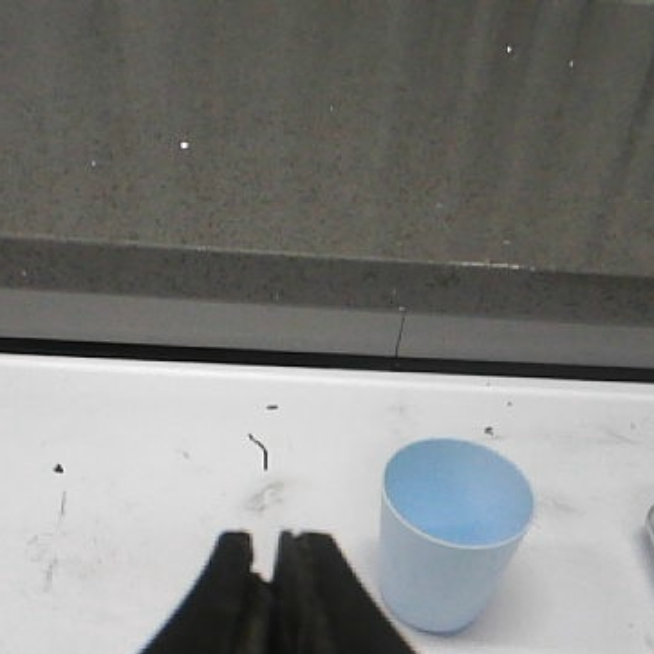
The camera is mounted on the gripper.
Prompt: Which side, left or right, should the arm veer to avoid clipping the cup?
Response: left

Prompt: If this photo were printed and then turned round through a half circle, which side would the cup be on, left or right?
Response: left

